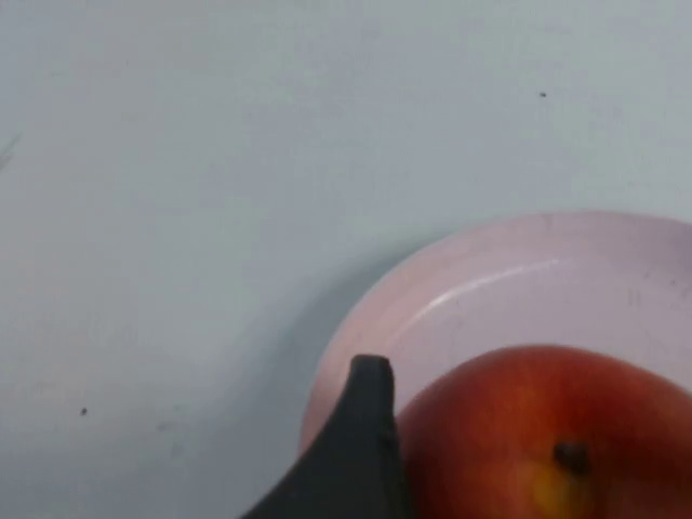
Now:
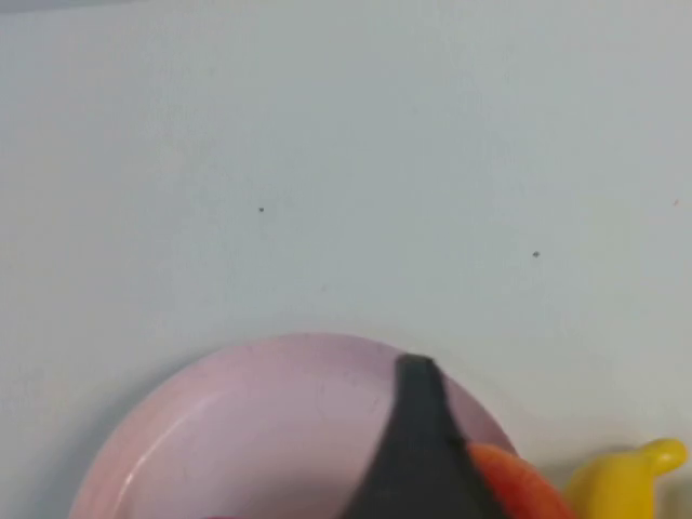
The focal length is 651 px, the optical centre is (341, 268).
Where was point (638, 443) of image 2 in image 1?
moved
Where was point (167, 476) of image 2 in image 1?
[430, 354]
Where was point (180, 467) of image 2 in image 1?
[446, 347]
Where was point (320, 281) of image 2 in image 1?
[624, 173]
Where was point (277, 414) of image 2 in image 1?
[573, 310]
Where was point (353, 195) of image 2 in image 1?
[662, 88]
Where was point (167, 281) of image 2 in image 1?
[428, 153]
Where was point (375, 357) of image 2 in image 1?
out of view
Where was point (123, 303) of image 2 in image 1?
[378, 168]
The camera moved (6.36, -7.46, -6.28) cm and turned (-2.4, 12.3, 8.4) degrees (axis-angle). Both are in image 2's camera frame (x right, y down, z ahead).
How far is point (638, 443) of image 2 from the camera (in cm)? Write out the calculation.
Same point in image 1: it moved, so can't triangulate
Depth ≈ 11.0 cm
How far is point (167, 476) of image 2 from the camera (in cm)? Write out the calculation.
Same point in image 1: (430, 354)
Lens distortion: small
Without the rotation = (430, 354) rotated by (2.4, -12.3, -8.4) degrees = (299, 322)
Shift in y = 322 - 476 = -154 px
Pixels from centre = 322 - 268 = 54 px
Depth = (focal length · move down - pixels from centre · move ahead) / shift = (651 · (-7.46) - 54 · (-6.28)) / (-154) = (-4856.46 - (-339.12)) / (-154) = -4517.34 / (-154) = 29.3 cm
